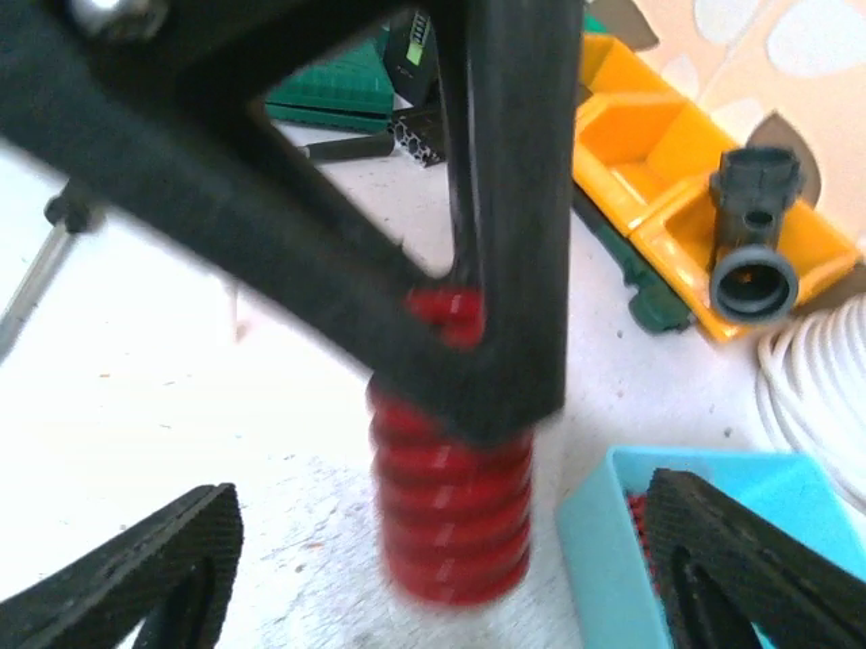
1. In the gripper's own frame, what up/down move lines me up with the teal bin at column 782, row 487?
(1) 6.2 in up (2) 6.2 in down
2
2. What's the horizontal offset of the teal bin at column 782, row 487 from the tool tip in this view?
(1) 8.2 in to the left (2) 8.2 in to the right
2
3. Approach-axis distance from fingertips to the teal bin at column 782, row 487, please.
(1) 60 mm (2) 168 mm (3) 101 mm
2
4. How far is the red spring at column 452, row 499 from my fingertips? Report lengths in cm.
0.5 cm
